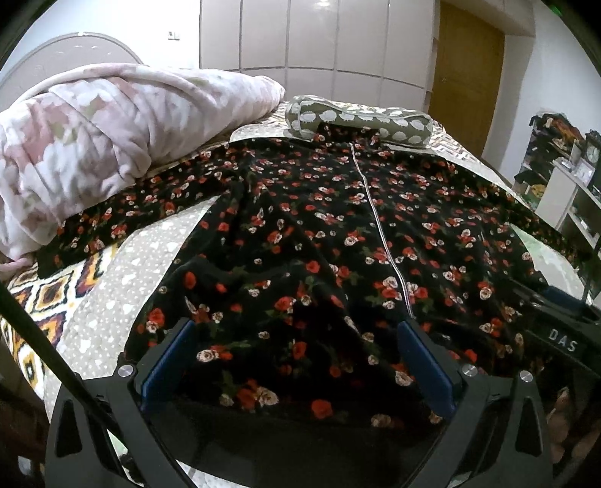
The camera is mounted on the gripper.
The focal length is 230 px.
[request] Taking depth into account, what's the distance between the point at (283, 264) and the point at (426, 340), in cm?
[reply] 15 cm
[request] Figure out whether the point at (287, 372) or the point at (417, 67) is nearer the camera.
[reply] The point at (287, 372)
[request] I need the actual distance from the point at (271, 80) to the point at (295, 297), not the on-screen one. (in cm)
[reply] 121 cm
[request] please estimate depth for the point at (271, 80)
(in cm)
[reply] 99 cm
